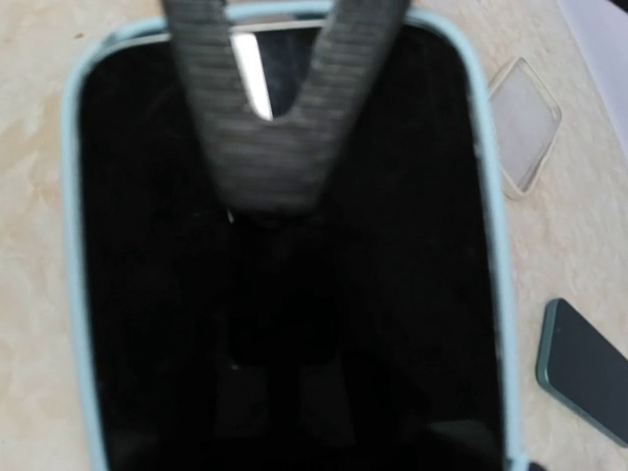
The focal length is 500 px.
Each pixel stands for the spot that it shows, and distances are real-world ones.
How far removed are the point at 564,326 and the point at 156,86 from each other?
1.127 ft

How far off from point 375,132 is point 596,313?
0.39 metres

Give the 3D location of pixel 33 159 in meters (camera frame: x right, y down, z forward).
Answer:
(-0.120, -0.033, 0.201)

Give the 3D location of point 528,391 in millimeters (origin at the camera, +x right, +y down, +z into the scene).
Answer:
(147, 104, 312)

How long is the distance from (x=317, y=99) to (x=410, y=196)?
0.02 meters

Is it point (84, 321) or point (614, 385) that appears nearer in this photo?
point (84, 321)

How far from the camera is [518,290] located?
33.6 cm

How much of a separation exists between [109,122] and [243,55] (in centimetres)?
2.6

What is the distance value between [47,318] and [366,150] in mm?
160

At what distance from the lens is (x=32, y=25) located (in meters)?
0.22

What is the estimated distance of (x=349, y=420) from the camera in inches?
3.24

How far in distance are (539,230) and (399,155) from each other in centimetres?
33.3

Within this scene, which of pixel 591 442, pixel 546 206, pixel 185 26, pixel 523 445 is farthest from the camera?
pixel 546 206

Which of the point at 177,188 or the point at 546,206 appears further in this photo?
the point at 546,206

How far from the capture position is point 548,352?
320mm

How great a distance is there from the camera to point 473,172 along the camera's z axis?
0.08 meters

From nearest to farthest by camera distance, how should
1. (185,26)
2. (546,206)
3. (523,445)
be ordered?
(185,26)
(523,445)
(546,206)

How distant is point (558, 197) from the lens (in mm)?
404

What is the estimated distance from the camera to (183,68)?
0.07 metres

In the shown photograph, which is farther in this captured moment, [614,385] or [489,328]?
[614,385]

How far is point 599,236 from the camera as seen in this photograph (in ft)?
1.39

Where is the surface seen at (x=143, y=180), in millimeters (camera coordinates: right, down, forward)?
(-28, -9, 82)

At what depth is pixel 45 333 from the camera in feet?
0.60
